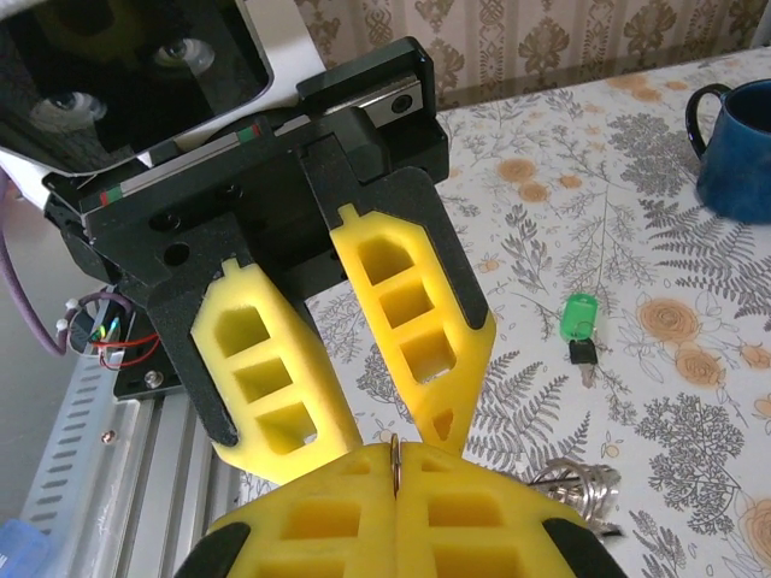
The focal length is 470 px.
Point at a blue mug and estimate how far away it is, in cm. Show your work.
Location: (737, 145)
Edge pixels: (728, 87), (728, 218)
Size in pixels = 218 - 87 = 131 px
Real size ~ 10.7 cm
Depth = focal length * real size / size in pixels = 470 * 10.7 / 131 = 38.4 cm
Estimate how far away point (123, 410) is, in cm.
36.4
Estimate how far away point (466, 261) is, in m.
0.11
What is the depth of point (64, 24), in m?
0.07
